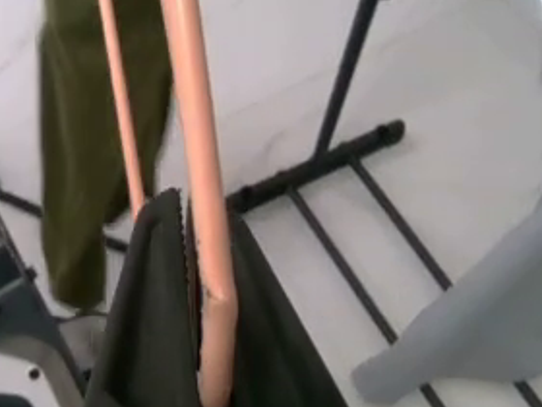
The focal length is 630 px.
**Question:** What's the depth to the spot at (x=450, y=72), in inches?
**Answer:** 57.7

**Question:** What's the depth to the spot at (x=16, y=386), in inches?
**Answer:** 14.8

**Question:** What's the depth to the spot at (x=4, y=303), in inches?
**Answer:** 16.2

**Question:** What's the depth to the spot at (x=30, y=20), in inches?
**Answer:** 54.8

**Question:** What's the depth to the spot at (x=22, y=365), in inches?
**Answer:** 15.0

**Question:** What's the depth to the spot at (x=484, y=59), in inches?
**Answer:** 58.6

